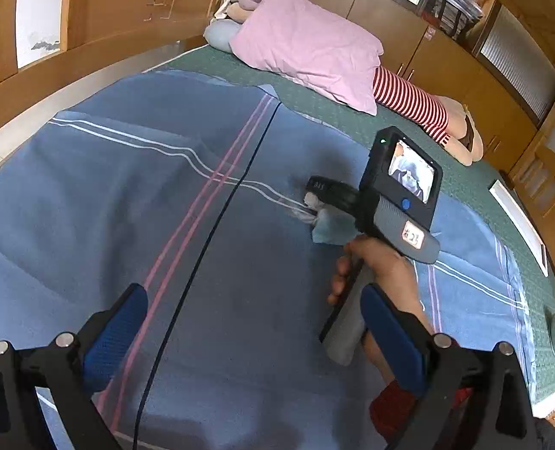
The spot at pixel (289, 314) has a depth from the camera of 0.240 m.
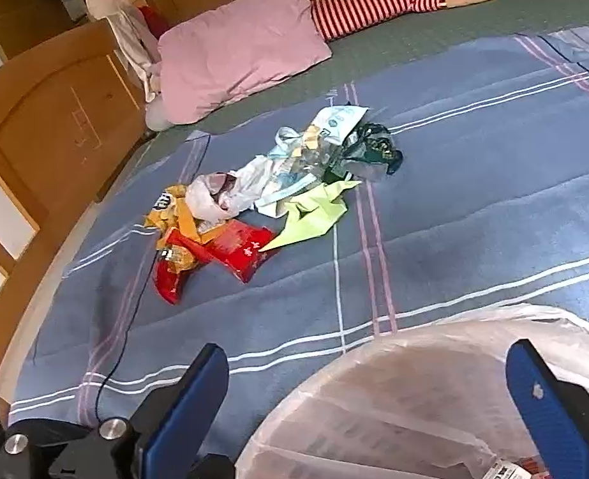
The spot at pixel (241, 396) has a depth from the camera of 0.319 m.
